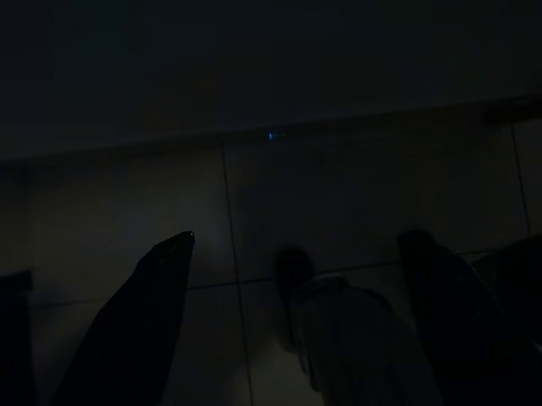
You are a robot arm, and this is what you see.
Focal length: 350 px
> How far away from the viewer does the spot at column 207, row 299 sit? Round it.
24 inches
> Tell me how far it is between the spot at column 242, row 273 and the spot at column 229, row 272. Round it.
1 inch
> How far into the scene is the spot at column 251, row 313, counting from the camera? Round it.
24 inches
> Is the spot at column 229, row 272 nearer the camera than the spot at column 135, row 273 is?
no
> What's the depth to the spot at column 238, row 277? Round it.
24 inches
> How far off is the spot at column 207, row 299 from the spot at column 380, row 140? Round it.
17 inches
> what is distance of the spot at column 242, row 273 to the camera
Round it.
24 inches
